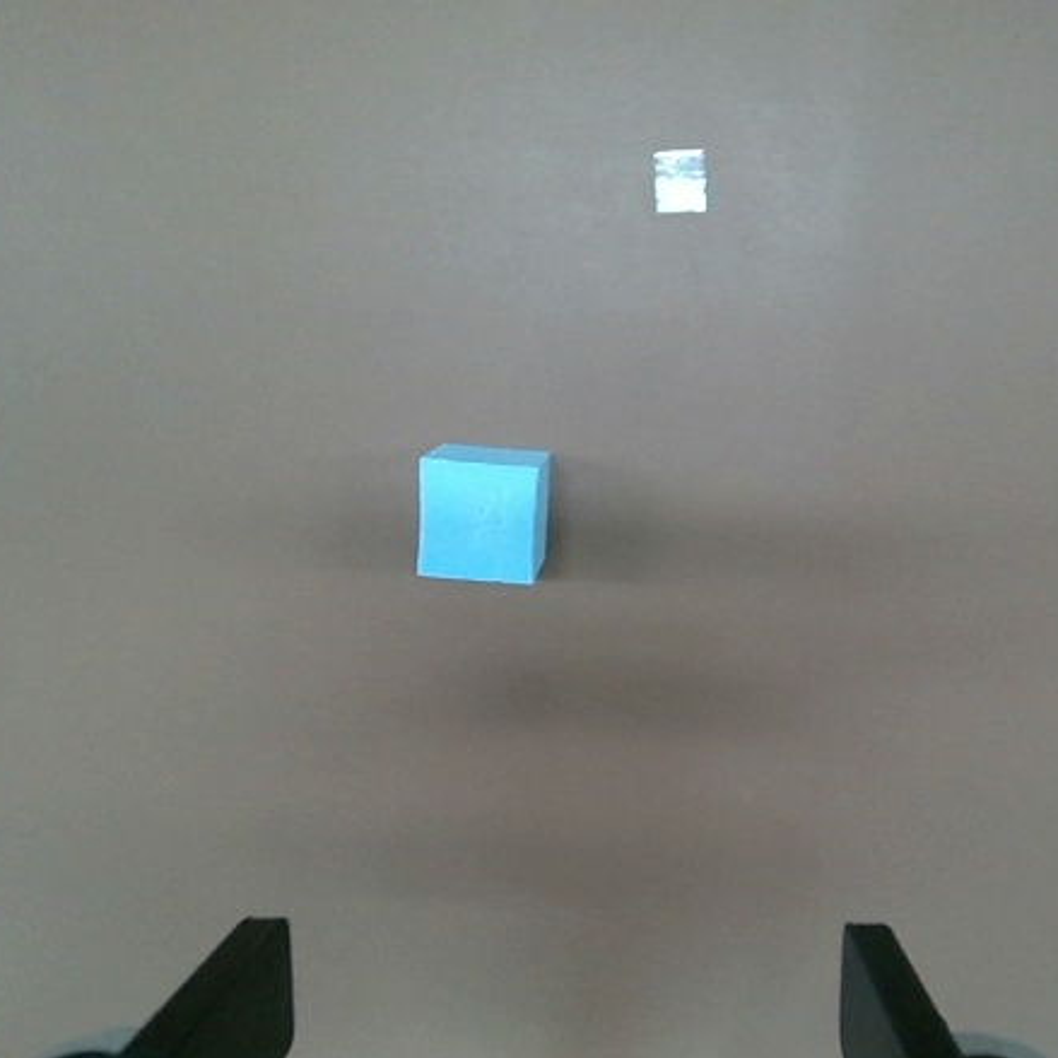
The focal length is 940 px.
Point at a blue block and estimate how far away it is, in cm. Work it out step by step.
Pixel: (480, 492)
Edge pixels: (420, 510), (545, 517)
Size in pixels = √((545 - 420)² + (517 - 510)²) = 125 px
Actual size ≈ 6.3 cm
Distance from the camera = focal length · actual size / size in pixels = 940 · 6.3 / 125 = 47.4 cm
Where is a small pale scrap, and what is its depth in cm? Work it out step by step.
Pixel: (678, 167)
Edge pixels: (679, 150), (679, 213)
Size in pixels = 213 - 150 = 63 px
Actual size ≈ 3.0 cm
Distance from the camera = focal length · actual size / size in pixels = 940 · 3.0 / 63 = 44.8 cm
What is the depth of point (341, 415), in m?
0.512
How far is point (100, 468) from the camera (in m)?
0.523
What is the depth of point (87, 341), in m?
0.502
